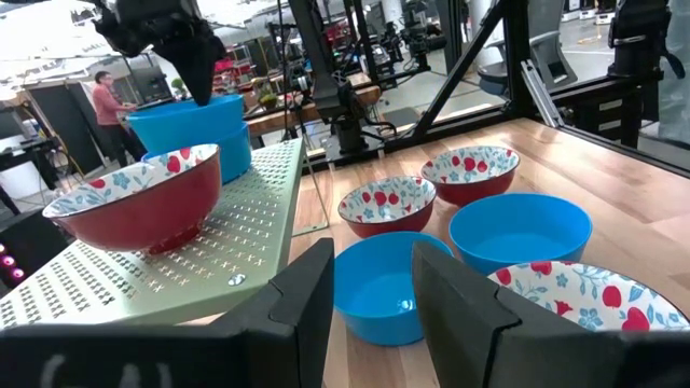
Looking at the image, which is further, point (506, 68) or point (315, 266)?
point (506, 68)

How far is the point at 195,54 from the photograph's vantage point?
399mm

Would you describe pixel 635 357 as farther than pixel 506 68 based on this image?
No

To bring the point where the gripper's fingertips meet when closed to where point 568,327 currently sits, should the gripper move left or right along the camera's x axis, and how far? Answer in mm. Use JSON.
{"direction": "right", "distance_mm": 28}

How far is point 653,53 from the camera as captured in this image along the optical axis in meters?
0.713

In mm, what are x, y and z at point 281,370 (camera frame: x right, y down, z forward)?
(-9, 24, 48)

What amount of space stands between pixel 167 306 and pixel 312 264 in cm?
14.7

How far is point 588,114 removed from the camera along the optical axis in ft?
2.398

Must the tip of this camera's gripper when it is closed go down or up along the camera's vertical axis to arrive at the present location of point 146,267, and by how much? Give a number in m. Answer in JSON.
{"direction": "down", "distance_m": 0.031}

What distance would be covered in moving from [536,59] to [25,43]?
3.751 metres

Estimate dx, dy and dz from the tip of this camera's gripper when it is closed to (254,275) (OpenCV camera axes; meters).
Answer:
(-0.062, 0.025, 0.088)

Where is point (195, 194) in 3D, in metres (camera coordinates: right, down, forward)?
(-0.111, -0.002, 0.254)

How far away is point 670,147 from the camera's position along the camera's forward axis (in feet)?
2.491

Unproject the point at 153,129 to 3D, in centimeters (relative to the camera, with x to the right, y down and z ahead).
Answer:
(-20.0, -7.0, 35.9)

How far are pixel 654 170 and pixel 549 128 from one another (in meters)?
0.245

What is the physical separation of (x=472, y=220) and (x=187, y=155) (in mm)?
301

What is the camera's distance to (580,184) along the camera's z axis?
0.449 metres

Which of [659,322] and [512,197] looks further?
[512,197]

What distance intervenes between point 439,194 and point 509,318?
1.385 ft

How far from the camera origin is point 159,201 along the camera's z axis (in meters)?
0.229

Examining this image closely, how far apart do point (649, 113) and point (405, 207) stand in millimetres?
734

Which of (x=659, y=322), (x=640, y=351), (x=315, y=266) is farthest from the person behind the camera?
(x=659, y=322)

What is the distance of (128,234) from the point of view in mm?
229

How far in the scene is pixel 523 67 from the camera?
0.697 meters

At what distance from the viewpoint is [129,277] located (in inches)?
9.42

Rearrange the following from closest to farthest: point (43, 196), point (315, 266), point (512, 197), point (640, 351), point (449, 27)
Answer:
point (640, 351), point (315, 266), point (512, 197), point (449, 27), point (43, 196)

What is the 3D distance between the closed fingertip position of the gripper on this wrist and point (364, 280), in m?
0.271
